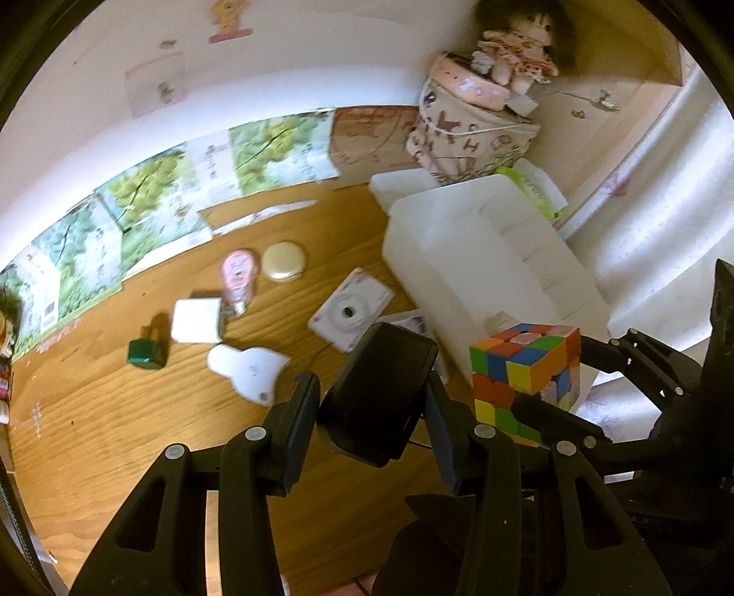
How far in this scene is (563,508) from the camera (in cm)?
4.1

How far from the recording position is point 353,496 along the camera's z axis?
24.3 cm

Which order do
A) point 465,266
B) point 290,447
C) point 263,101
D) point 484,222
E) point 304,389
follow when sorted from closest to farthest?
point 290,447
point 304,389
point 263,101
point 465,266
point 484,222

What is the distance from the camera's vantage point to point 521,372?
0.405 ft

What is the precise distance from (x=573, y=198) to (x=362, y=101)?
1.328ft

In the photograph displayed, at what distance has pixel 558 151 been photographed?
1.203 feet

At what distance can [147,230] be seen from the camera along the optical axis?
0.314 meters

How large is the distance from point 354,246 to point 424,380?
11.20 inches

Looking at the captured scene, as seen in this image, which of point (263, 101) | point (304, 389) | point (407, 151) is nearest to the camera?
point (304, 389)

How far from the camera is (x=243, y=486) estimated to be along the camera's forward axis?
0.054m

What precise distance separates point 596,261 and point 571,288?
0.495 ft

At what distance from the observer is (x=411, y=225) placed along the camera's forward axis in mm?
352

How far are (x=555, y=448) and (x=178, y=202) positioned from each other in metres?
0.485

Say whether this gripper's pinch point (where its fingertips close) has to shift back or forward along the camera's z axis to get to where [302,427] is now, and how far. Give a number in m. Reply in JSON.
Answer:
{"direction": "back", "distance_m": 0.044}

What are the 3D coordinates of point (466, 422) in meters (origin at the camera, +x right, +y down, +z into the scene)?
(0.032, 0.037, 0.081)

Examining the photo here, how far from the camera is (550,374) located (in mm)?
123

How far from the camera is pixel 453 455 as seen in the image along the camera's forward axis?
69 mm

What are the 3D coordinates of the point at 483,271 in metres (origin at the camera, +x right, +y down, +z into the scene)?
(0.170, -0.052, 0.388)

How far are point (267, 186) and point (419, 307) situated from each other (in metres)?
0.285

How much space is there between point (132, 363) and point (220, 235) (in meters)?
0.202

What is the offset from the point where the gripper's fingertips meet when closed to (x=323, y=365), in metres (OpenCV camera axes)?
(-0.047, 0.028, 0.164)

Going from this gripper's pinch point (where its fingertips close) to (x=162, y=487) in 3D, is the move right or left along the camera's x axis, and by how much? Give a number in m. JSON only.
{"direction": "left", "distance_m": 0.056}

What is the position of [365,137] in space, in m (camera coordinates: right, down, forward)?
(-0.004, -0.294, 0.426)

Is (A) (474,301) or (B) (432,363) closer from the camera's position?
(B) (432,363)

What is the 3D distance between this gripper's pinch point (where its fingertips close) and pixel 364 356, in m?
0.029

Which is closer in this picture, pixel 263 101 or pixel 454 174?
pixel 263 101

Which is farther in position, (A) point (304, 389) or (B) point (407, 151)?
(B) point (407, 151)
